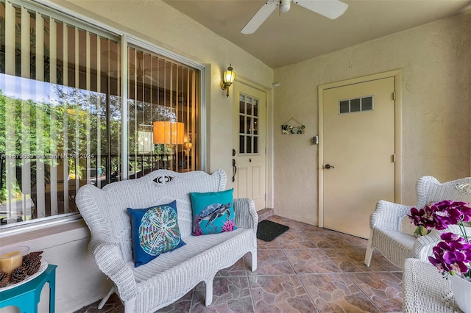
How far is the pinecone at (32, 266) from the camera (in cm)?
111.3
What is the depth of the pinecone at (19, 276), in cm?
104.4
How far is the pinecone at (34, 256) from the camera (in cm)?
116.6
